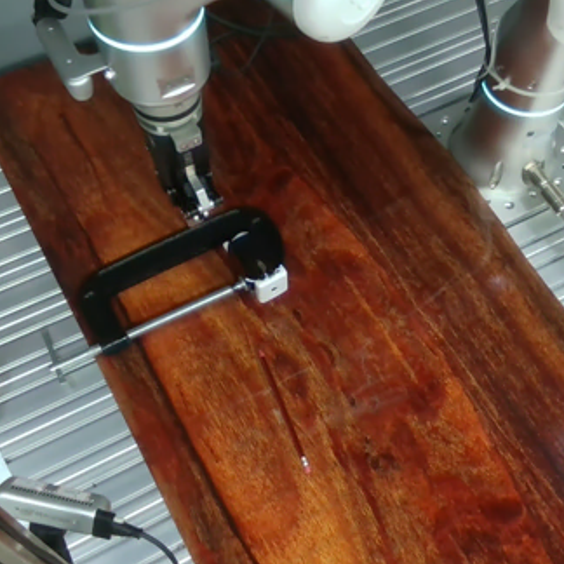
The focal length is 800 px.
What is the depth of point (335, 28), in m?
0.644
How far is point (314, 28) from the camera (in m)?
0.637
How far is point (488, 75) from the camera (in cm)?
107.5
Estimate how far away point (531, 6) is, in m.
0.941
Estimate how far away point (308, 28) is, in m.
0.640
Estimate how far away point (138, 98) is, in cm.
73.4
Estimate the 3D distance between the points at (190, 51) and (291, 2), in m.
0.122
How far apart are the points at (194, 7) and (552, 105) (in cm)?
56.8
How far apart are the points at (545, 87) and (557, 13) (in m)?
0.131
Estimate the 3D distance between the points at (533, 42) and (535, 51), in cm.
1.2
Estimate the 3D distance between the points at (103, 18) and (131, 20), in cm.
2.5
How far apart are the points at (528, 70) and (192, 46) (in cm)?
48.7
